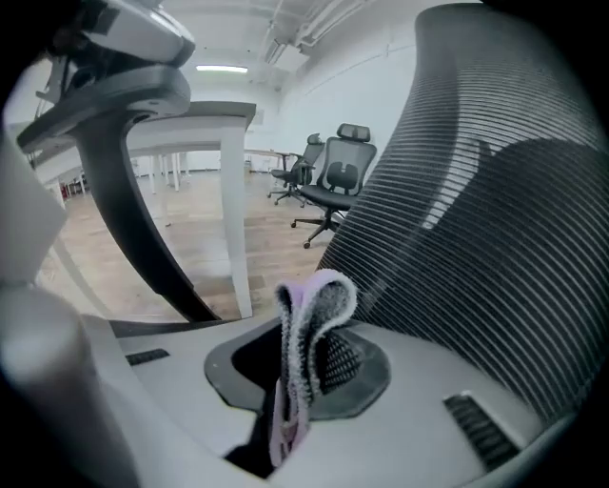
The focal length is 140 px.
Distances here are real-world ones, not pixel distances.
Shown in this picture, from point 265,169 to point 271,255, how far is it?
4332mm

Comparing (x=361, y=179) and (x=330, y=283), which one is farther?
(x=361, y=179)

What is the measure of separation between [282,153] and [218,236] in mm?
1774

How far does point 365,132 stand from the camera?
1.163m

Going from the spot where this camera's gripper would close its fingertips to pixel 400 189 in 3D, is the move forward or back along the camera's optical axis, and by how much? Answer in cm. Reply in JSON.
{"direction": "back", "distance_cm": 1.9}

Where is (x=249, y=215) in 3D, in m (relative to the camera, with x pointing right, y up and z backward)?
(-0.618, 0.296, -1.546)

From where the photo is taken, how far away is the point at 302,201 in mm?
2193

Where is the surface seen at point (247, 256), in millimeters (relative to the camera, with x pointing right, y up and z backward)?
(-406, -103, -983)

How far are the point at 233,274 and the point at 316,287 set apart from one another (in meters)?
0.433

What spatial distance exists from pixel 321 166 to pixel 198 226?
5.686 feet

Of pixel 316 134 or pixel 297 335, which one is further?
pixel 316 134

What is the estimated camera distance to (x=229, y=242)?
1.221ft

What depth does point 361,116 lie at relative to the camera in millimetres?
1226

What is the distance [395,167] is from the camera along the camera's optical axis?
0.299 ft

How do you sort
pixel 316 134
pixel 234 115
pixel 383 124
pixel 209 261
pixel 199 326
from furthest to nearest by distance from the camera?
pixel 316 134 → pixel 383 124 → pixel 209 261 → pixel 234 115 → pixel 199 326

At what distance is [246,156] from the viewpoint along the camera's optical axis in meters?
4.098

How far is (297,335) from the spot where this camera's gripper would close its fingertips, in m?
0.028

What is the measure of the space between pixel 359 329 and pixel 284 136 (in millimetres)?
4266

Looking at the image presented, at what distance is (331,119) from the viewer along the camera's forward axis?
1649mm

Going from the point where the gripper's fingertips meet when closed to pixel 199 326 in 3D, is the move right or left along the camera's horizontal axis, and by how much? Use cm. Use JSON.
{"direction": "left", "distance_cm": 12.9}

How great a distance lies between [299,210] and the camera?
1.975 metres

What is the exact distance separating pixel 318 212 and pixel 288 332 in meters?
2.017

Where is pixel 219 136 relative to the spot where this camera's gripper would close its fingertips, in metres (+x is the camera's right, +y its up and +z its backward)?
(-0.168, 0.268, -0.124)

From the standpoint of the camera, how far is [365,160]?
1238 millimetres

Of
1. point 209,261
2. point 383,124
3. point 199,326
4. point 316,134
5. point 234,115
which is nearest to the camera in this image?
point 199,326

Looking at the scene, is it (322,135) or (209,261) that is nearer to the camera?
(209,261)

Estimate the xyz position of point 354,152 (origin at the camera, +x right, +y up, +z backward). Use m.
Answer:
(0.492, 0.899, -1.264)
